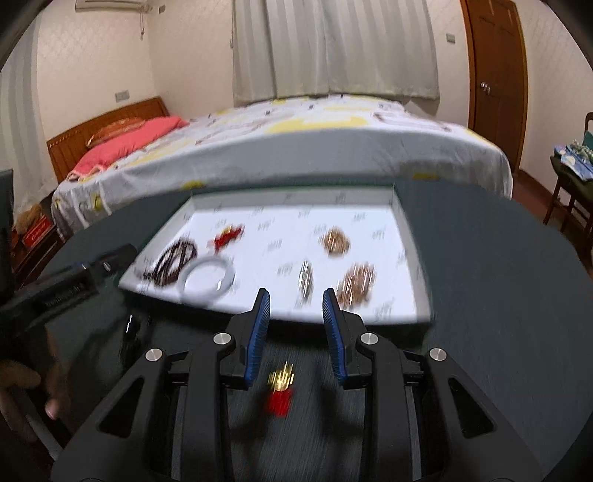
Input: What's the distance from my viewpoint to the spot at pixel (173, 264) in cm? Round it.
Output: 27 cm
Input: Which object lies further away from the lens, the spot at pixel (181, 316) or the spot at pixel (399, 90)?
Output: The spot at pixel (399, 90)
Input: which of the spot at pixel (292, 114) and the spot at pixel (152, 96) does the camera see from farther away
Output: The spot at pixel (152, 96)
Input: How far does the camera sit from the spot at pixel (227, 375) in cm? Round it.
Output: 6 cm
Input: what is distance between the spot at pixel (227, 375) and the spot at pixel (399, 90)
(Unit: cm) Round it.
Output: 194 cm
Input: Give an estimate of the distance between the spot at pixel (292, 114) and the spot at pixel (181, 316). (Unit: cm) Round it.
Output: 81 cm
Input: How far does the camera sit from the spot at pixel (454, 251) in cm? Round it.
Output: 23 cm
Input: Now find how far the spot at pixel (173, 264) is from the spot at pixel (454, 251). (Unit: cm) Round it.
Output: 36 cm
